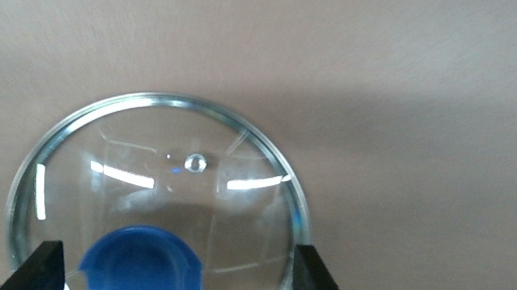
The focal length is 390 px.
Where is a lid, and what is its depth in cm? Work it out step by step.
Position in the image: (176, 209)
Edges: (8, 225), (308, 225)
Size in the image = 308 − 8 = 300 px
Real size ≈ 17.6 cm
Distance = focal length × real size ÷ size in the image = 390 × 17.6 ÷ 300 = 22.9 cm
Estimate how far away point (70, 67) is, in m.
0.218
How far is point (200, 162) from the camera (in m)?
0.223
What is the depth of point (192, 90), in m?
0.218
